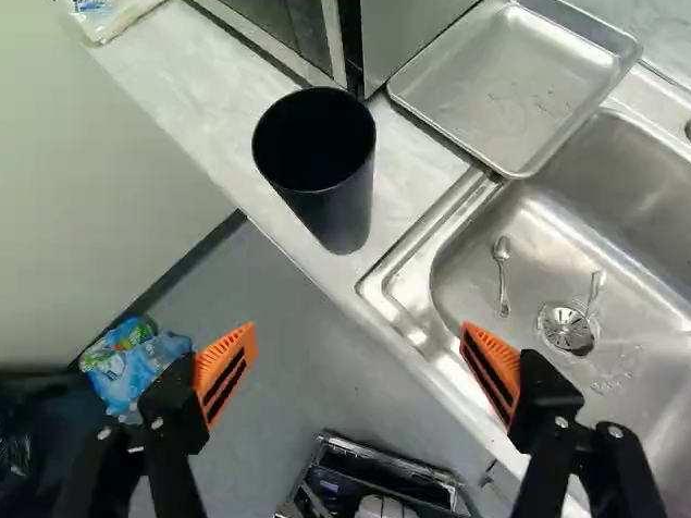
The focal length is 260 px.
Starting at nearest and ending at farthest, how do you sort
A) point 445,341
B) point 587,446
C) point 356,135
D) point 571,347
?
point 587,446 < point 356,135 < point 445,341 < point 571,347

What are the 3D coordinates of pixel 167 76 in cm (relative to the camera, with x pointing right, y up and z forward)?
(-30.9, 31.6, 46.5)

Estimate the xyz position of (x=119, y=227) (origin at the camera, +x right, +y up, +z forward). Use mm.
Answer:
(-781, 106, 919)

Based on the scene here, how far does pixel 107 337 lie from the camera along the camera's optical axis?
1.104m

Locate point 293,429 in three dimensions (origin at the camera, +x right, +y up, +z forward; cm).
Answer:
(-21.1, -68.8, 102.8)

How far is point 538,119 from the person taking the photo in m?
0.355

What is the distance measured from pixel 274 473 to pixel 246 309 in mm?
666

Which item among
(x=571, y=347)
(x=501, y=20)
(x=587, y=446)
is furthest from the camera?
(x=571, y=347)

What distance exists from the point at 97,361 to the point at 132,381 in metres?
0.174

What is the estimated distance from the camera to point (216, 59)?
459 millimetres

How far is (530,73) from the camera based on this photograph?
38.0cm

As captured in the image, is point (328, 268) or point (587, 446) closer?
point (587, 446)

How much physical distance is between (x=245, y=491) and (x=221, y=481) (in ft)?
0.350

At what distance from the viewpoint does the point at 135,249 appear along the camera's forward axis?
1.028 metres

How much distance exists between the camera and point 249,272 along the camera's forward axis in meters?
1.213

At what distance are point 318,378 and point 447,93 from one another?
3.395ft

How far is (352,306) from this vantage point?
31.5 centimetres

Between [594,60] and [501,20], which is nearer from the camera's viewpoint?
[594,60]

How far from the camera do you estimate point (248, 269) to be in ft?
3.996

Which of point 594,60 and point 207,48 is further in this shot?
point 207,48

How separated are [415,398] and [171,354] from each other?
1.028m

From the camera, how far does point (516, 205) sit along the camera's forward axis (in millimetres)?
513

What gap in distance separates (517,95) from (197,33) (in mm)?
553
